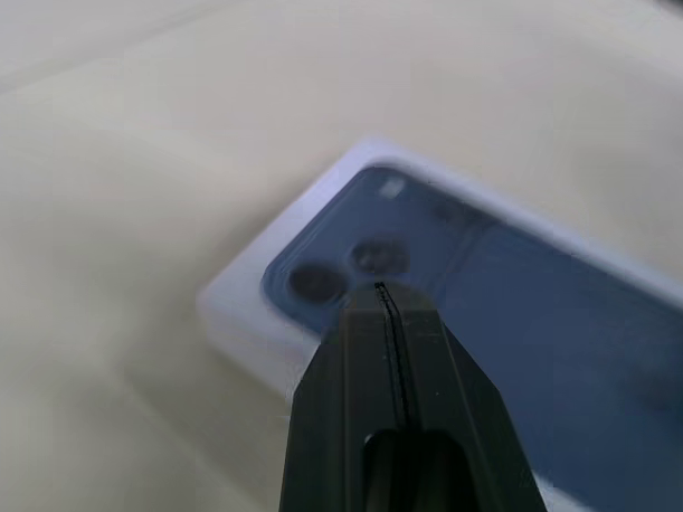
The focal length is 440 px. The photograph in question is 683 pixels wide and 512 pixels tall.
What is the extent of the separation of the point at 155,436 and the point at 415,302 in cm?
9.0

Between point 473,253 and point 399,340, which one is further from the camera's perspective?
point 473,253

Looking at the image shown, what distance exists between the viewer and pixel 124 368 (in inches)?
5.15

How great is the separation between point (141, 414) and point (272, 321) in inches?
1.95

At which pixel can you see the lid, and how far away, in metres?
[452, 276], 0.132 metres

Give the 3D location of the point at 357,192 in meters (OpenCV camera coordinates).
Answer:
(0.005, -0.021, 0.149)

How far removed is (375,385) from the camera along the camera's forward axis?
0.062 m

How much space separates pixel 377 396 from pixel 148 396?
0.305 feet

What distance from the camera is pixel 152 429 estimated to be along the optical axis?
0.124m

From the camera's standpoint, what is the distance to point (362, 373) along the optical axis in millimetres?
64

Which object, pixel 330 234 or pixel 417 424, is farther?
pixel 330 234

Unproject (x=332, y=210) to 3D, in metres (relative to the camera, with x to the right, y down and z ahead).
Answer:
(-0.003, -0.015, 0.143)

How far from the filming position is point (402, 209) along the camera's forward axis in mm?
147

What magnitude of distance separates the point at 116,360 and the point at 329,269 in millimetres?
70

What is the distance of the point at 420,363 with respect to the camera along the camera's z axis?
64mm

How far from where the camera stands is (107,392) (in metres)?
0.128

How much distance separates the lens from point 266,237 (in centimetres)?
13.0
